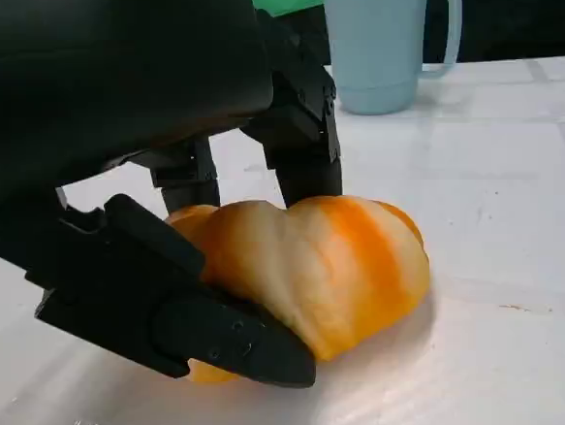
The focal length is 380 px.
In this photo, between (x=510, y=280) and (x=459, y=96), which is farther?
(x=459, y=96)

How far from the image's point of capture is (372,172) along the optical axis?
0.803 feet

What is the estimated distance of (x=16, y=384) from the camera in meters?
0.14

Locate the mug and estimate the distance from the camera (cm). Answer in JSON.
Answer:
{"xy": [392, 40], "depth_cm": 29.7}

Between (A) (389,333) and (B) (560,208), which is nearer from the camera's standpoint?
(A) (389,333)

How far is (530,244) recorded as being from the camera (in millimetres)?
166

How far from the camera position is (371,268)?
12.3 cm

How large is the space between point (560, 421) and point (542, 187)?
0.445 ft

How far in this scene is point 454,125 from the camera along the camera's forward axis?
0.29 metres

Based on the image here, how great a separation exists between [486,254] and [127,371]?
15.4 cm

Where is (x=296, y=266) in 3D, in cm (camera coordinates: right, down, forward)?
(0.4, 1.6, 11.6)

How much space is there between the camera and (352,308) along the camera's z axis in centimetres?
11.9

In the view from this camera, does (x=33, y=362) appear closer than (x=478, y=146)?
Yes

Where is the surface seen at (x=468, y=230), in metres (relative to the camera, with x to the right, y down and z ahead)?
(0.088, 0.009, 0.180)

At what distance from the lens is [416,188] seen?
0.22 metres

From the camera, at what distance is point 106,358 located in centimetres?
14.8

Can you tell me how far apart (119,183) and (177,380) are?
0.20 meters

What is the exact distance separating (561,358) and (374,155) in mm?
170
